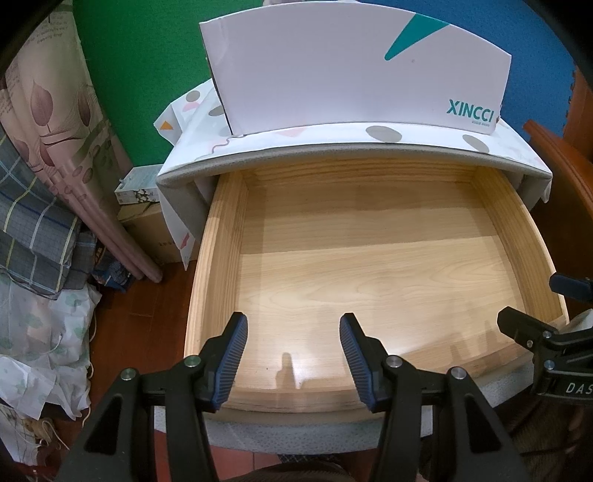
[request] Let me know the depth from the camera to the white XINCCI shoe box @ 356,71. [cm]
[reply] That's 13.1cm.
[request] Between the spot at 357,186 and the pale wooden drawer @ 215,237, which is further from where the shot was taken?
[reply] The more distant is the spot at 357,186.
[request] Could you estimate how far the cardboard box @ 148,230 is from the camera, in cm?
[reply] The depth is 53.0cm.
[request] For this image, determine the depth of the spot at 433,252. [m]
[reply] I'd say 0.249m.
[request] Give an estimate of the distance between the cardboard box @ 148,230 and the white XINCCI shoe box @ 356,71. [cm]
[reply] Estimated: 60.1cm.
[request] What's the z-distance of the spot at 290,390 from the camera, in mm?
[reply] Roughly 194mm.
